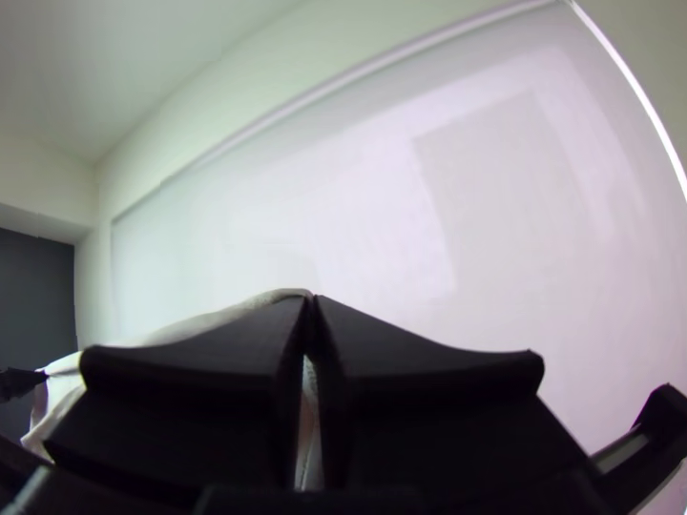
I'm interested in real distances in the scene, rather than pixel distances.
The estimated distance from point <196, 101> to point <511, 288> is 109.7 cm.
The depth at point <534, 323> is 53.5 cm.
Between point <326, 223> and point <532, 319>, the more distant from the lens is point <326, 223>.
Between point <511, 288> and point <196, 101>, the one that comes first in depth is point <511, 288>.
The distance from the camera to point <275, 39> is 82.7 cm.
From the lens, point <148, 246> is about 101.5 cm away.
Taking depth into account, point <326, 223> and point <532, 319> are 47.9 cm apart.
